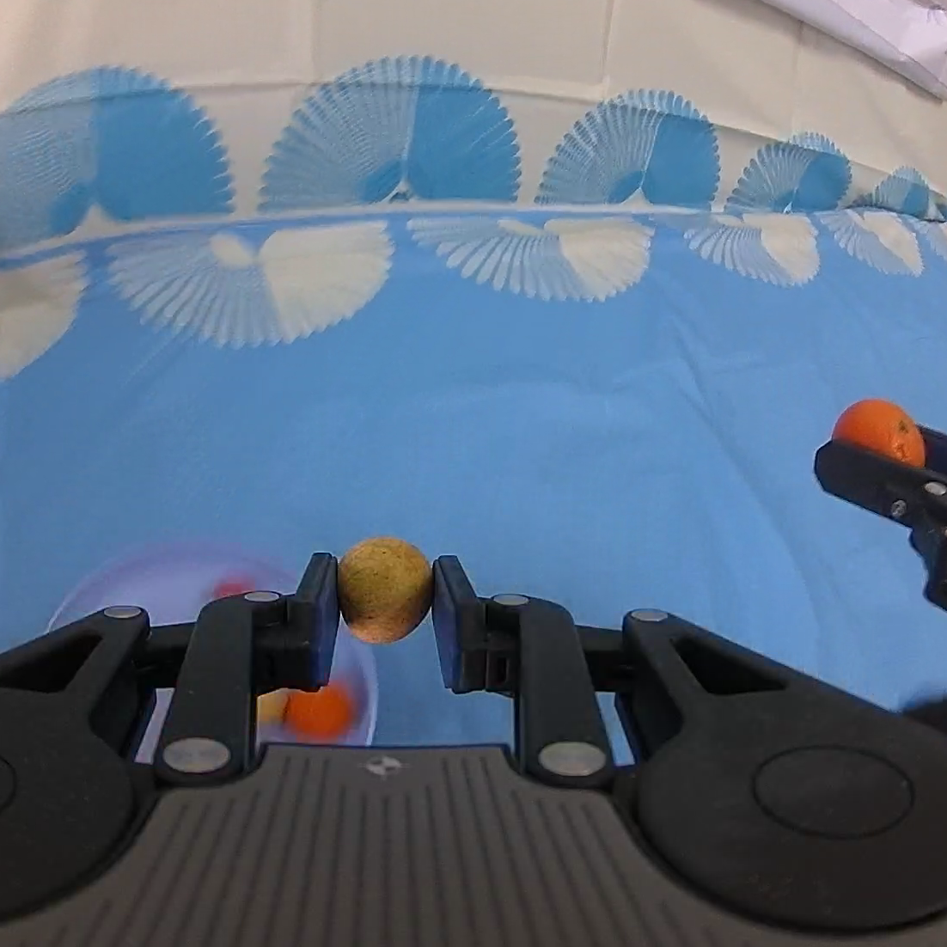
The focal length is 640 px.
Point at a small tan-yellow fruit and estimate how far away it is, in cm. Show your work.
Pixel: (385, 576)
Edge pixels: (385, 537), (385, 643)
Span in the image = 643 - 537 = 106 px
Real span ≈ 2.4 cm
Depth = focal length × real span / span in the image = 640 × 2.4 / 106 = 14.5 cm
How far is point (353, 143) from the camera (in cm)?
58.3
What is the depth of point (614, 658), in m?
0.095
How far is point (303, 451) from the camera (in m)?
0.462
